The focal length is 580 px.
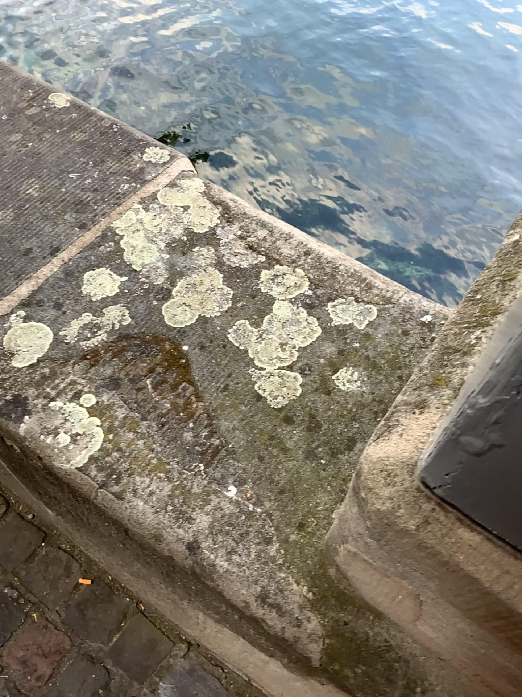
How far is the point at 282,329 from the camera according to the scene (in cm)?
66

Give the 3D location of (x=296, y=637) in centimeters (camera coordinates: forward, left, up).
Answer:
(51, -3, -25)

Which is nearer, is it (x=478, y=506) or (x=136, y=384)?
(x=478, y=506)

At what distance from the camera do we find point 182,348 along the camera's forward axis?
643 millimetres

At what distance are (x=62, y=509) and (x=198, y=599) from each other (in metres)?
0.28

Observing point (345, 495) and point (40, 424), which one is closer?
point (345, 495)

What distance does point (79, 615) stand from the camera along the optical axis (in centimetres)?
111

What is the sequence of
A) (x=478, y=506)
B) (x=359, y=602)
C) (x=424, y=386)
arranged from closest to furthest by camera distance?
(x=478, y=506), (x=424, y=386), (x=359, y=602)

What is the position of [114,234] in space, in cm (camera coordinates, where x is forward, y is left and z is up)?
(73, 19, 14)

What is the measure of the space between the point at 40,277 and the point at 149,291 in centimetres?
13

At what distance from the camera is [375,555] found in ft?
1.32

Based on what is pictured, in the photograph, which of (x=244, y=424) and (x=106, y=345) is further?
(x=106, y=345)

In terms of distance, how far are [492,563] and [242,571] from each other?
0.26m

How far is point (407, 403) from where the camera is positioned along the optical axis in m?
0.38

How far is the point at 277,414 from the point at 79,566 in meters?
0.76

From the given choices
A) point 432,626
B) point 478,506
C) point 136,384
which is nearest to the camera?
point 478,506

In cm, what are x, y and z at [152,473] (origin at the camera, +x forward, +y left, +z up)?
(56, 11, -12)

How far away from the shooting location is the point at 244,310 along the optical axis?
2.21ft

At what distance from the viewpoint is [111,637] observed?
1.09m

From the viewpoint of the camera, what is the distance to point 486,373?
0.87ft

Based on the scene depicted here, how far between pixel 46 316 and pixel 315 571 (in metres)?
0.40

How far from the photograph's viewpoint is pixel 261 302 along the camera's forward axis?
680mm

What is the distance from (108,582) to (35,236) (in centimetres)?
73
